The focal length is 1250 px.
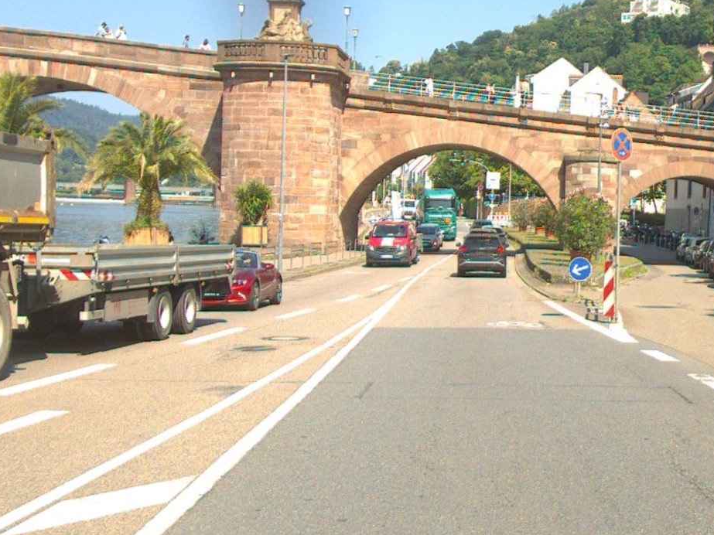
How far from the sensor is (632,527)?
6.61 meters

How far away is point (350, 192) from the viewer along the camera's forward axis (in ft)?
215

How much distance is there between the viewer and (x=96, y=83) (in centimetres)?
6704

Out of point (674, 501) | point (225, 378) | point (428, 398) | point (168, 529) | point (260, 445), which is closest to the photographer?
point (168, 529)

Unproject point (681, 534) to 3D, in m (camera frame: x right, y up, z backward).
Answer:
(1.72, -1.36, -6.52)

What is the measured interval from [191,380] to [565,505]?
7.17 metres

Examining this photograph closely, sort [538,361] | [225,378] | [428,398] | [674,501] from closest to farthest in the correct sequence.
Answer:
[674,501] < [428,398] < [225,378] < [538,361]

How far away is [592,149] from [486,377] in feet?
166

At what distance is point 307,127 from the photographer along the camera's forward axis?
60.9 meters

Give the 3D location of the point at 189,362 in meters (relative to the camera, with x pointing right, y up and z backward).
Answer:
(-2.03, -1.11, -15.63)

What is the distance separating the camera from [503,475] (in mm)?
8066

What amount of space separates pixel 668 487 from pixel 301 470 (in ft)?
8.04

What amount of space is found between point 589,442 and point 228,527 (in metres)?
3.50

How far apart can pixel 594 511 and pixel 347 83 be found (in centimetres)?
5902

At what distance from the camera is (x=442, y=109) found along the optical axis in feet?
212

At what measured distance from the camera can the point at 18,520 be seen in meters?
7.06

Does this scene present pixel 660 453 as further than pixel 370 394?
No

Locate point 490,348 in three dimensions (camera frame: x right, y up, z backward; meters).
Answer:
(1.85, -1.08, -17.33)

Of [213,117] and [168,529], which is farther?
[213,117]

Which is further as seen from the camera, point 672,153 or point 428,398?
point 672,153

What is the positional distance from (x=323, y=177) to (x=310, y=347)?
4401 centimetres

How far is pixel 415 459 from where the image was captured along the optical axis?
8753 mm

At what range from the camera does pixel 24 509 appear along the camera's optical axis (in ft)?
24.0
